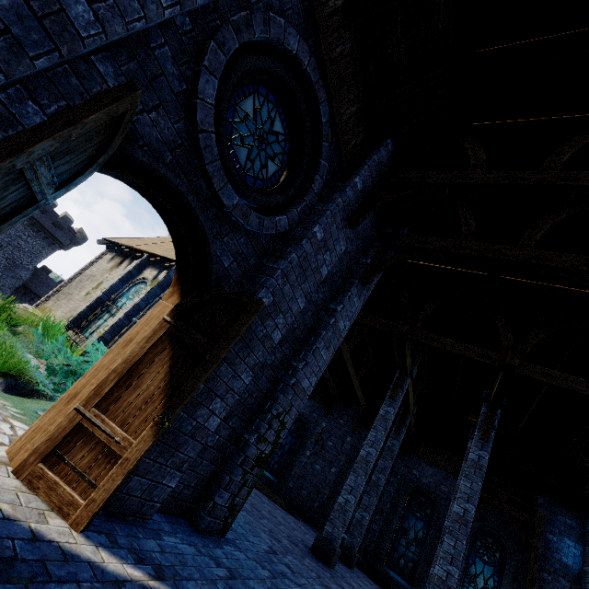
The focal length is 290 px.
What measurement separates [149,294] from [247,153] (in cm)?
1174

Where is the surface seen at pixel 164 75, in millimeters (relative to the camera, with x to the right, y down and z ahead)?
(-1242, -2085, 2809)

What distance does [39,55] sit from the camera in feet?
6.10

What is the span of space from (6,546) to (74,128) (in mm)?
2694

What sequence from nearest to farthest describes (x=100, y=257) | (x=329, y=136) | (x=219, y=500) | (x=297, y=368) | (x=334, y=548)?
(x=219, y=500), (x=329, y=136), (x=297, y=368), (x=334, y=548), (x=100, y=257)

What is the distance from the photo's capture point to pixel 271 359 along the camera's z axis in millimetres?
5141

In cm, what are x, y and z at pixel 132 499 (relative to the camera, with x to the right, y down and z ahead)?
(-176, 223, 321)

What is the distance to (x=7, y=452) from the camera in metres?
2.85

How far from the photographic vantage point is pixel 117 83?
253 centimetres

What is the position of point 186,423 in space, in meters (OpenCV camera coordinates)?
(-1.31, 1.56, 3.55)

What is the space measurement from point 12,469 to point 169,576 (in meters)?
1.74

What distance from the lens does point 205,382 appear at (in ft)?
12.0

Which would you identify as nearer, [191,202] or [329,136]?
[191,202]

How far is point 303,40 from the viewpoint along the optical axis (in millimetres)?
4086

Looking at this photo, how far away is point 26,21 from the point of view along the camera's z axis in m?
1.78

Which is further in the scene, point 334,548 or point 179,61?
point 334,548

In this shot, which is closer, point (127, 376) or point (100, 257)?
point (127, 376)

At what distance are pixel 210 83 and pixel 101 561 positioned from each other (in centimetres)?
444

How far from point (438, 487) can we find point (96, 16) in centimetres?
1983

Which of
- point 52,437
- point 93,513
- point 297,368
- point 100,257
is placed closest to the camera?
point 93,513

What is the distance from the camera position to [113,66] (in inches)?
97.8

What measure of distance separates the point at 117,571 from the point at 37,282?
48.5m

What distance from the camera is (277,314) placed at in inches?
176
